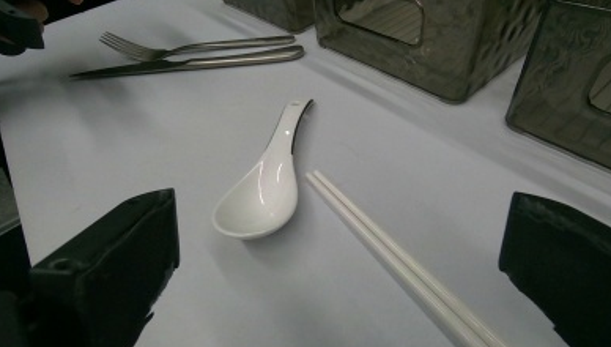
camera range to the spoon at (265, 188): 20.4 cm
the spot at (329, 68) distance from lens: 28.5 cm
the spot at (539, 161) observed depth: 19.0 cm
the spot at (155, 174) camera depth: 23.0 cm
